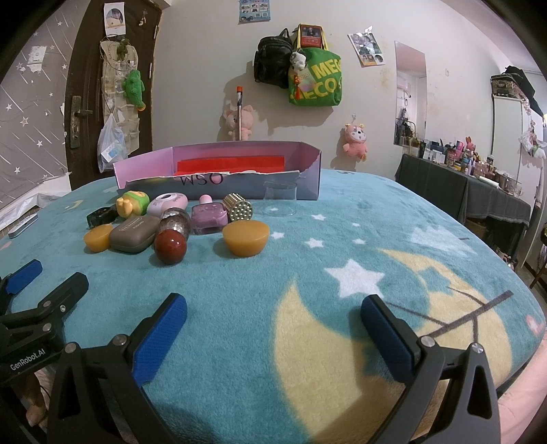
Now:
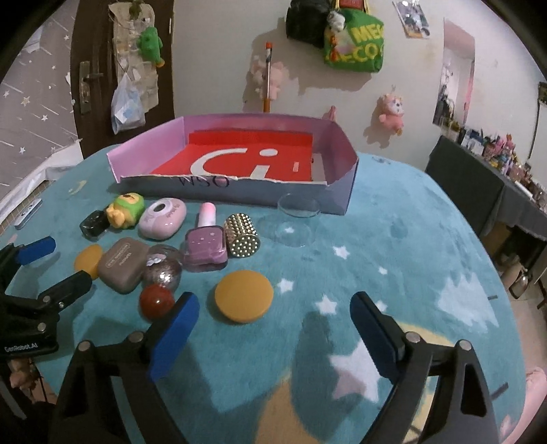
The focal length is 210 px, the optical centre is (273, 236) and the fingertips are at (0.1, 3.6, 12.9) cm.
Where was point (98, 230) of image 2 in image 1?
[106, 221]
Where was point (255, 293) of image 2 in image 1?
[255, 229]
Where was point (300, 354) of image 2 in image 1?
[300, 269]
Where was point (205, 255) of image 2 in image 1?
[210, 218]
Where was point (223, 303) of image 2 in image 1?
[230, 236]
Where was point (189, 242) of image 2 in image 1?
[195, 211]
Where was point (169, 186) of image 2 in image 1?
[170, 189]
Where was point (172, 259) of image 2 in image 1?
[183, 216]
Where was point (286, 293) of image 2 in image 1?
[279, 239]
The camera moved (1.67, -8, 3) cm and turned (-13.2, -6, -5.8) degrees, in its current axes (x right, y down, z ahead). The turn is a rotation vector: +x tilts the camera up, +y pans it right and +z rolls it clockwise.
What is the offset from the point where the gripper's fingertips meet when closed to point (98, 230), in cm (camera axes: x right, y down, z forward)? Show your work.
In image 1: (106, 221)
Lens distortion: too large to triangulate
Depth by eye: about 17.8 cm
Right of the camera: about -20.0 cm
Down from the camera: about -0.7 cm
From the fingertips = (right, down, depth) - fingertips = (-20.0, -0.7, 17.8) - (0.1, 3.6, 12.9) = (-20.1, -4.3, 4.9) cm
Would closing now pinch that exact spot? no
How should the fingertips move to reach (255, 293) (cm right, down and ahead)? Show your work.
In image 1: (255, 229)
Lens distortion: small
Without the rotation = (255, 229) rotated by (13.2, 6, 5.8) degrees = (280, 179)
Shift in y = 179 - 293 = -114 px
Pixels from centre = 179 - 236 = -57 px
Depth = (focal length * move down - pixels from centre * move ahead) / shift = (210 * (-8) - (-57) * 3) / (-114) = (-1680 - (-171)) / (-114) = -1509 / (-114) = 13.2 cm
Right of the camera = (x - centre x) * depth / focal length = (255 - 273) * 13.2 / 210 = -1.1 cm
Down from the camera = (y - centre y) * depth / focal length = (293 - 236) * 13.2 / 210 = 3.6 cm
From the fingertips = (right, down, depth) - fingertips = (-1.1, 3.6, 13.2) - (0.1, 3.6, 12.9) = (-1.2, 0.0, 0.3) cm
Would closing now pinch that exact spot? yes
